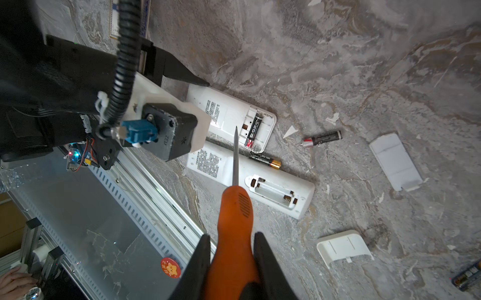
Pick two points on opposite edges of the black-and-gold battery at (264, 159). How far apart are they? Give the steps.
Physical span: about 4.3 cm
Opposite edges: (249, 154), (280, 165)
Apparent span = sqrt((280 - 249)^2 + (165 - 154)^2) = 33 px
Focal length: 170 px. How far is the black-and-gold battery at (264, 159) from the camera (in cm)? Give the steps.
Depth = focal length * physical span / apparent span = 170 * 4.3 / 33 = 22.2 cm
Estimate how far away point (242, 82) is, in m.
0.223
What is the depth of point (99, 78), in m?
0.144
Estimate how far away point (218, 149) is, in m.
0.241
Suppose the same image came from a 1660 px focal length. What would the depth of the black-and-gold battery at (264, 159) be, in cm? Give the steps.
Depth = focal length * physical span / apparent span = 1660 * 4.3 / 33 = 216.3 cm
